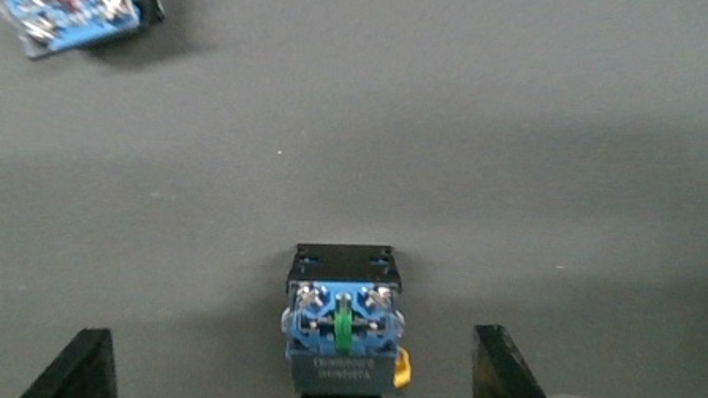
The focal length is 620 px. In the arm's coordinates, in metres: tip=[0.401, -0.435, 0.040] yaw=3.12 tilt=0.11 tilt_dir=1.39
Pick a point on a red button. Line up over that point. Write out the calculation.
Red button: pixel (342, 390)
Where the gripper would land: (300, 331)
Gap right in the image: about 0.012 m
Gap up in the image: about -0.021 m
Image right, in the arm's axes = (cos(yaw), sin(yaw)) = (cos(3.12), sin(3.12)) = (-1.000, 0.022)
Image up, in the arm's axes = (-sin(yaw), cos(yaw)) = (-0.022, -1.000)
Move = gap right * image right + gap up * image up = 0.012 * (-1.000, 0.022) + (-0.021) * (-0.022, -1.000) = (-0.012, 0.021) m
Target = tip + move = (0.401, -0.435) + (-0.012, 0.021) = (0.389, -0.414) m
Distance to move = sqrt((-0.012)^2 + 0.021^2) = 0.024 m
Lined up before moving (within 0.02 m)? 0.024 >= 0.02, so no
